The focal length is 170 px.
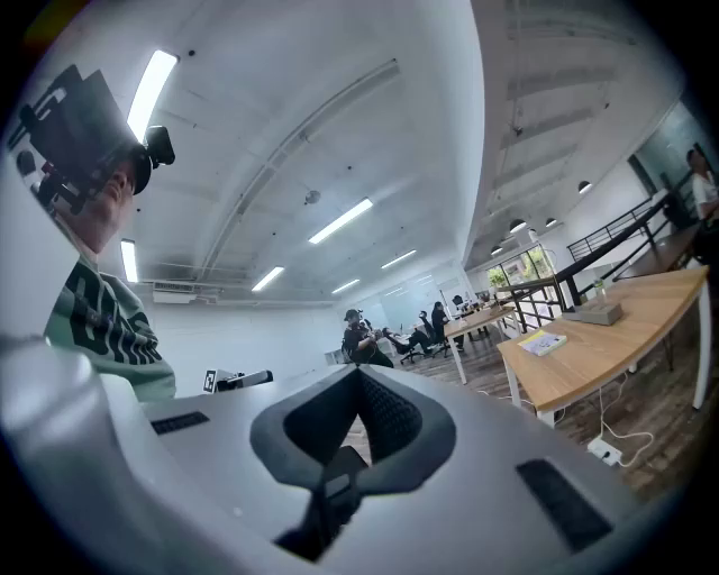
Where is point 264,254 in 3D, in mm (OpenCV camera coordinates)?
(-2313, -692, 3741)

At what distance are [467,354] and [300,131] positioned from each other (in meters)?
4.356

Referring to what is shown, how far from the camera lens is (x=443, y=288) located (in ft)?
17.415

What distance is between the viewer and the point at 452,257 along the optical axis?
17.089ft

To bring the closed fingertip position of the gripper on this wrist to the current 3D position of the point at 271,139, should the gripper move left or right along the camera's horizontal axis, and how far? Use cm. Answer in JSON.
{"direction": "left", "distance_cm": 102.2}

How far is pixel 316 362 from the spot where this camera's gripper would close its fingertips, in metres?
6.028

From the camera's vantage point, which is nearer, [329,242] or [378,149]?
[378,149]

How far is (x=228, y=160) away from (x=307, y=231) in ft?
7.287

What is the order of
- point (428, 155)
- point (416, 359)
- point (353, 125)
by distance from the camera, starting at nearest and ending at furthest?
point (353, 125), point (428, 155), point (416, 359)

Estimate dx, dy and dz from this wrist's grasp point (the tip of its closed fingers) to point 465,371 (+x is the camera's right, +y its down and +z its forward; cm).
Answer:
(164.6, 132.9, 215.1)

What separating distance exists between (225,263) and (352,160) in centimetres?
357.2

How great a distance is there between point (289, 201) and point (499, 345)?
131.67 inches

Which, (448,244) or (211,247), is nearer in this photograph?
(211,247)

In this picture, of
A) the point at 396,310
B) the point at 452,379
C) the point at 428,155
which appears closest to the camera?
the point at 452,379

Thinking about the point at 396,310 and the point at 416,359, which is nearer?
the point at 416,359

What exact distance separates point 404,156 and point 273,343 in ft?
18.010

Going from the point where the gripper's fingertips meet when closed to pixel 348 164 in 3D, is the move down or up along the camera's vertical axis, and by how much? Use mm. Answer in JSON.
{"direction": "up", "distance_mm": 1935}

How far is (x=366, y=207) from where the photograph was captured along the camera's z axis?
2306mm

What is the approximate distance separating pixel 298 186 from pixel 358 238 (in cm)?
248.1

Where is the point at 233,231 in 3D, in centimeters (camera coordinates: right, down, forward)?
(-221.5, -88.9, 248.2)

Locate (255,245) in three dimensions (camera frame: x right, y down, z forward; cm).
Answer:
(-229.3, -82.3, 331.9)

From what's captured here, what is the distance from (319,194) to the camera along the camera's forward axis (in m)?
1.881

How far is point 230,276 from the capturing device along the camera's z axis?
380.0 cm

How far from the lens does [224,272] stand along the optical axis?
11.658ft

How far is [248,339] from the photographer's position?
3.962 m

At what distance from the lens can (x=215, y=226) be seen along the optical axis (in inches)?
87.04

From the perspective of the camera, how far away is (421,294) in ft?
18.066
